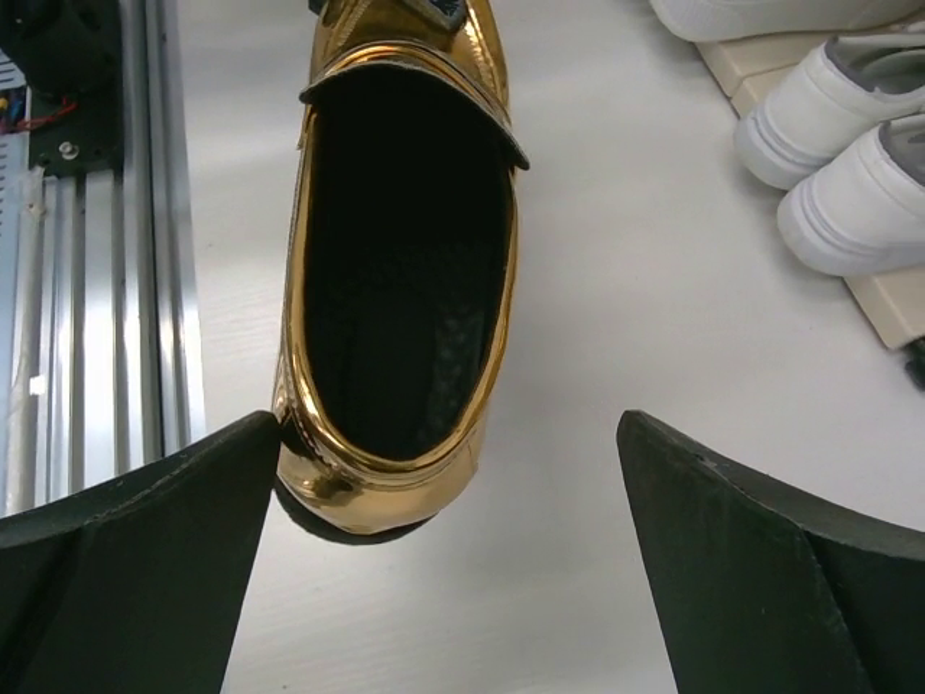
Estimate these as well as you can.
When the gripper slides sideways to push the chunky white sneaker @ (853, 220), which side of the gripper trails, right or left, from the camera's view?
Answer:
left
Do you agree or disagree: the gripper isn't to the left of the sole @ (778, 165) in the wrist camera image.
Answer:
disagree
